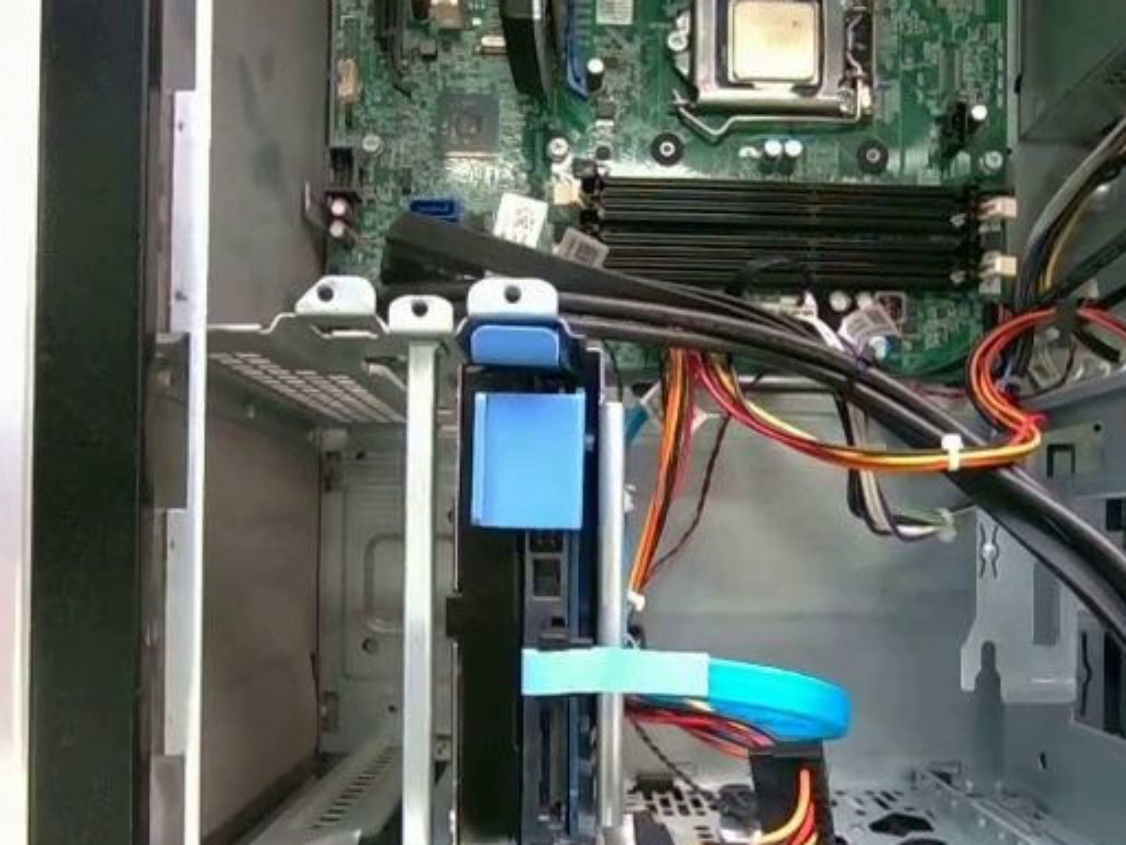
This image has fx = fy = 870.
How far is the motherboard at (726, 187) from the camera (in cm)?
31.2
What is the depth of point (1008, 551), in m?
0.27
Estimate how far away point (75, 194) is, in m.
0.15
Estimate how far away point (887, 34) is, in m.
0.32
